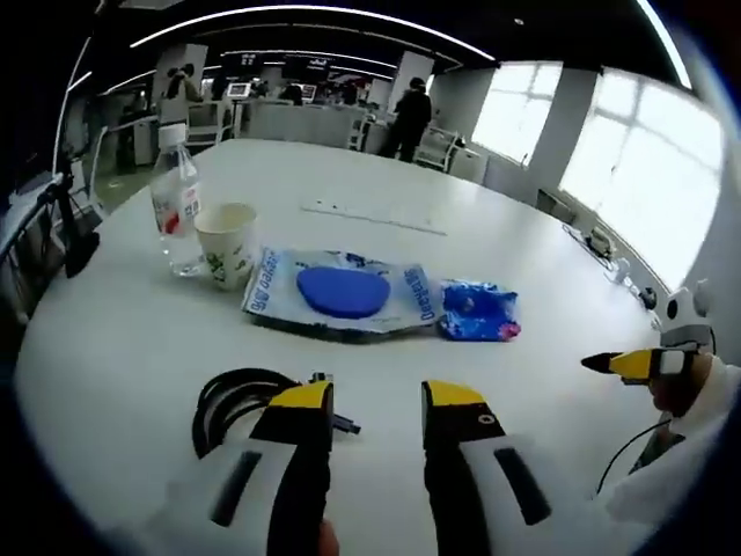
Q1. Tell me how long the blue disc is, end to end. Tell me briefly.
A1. Maybe 10.2 cm.

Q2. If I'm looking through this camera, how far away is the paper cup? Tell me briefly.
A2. It's roughly 23.3 cm from the lens.

